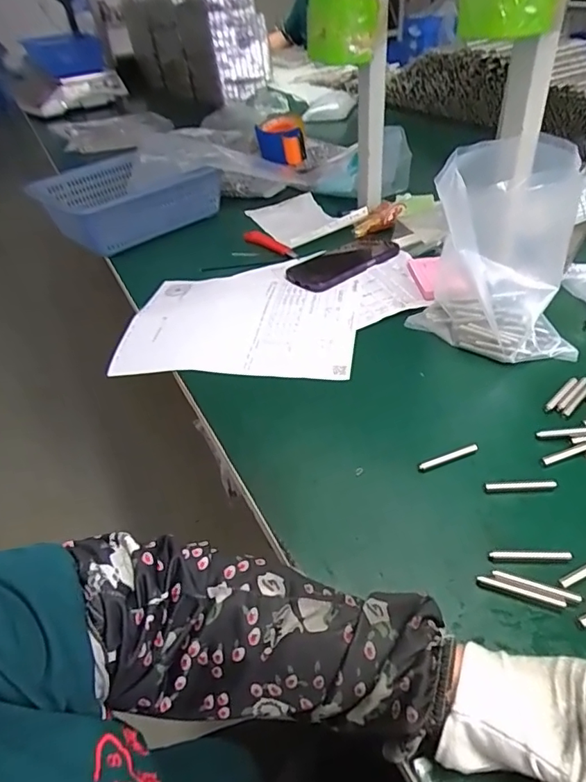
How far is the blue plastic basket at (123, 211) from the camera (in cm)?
88.4
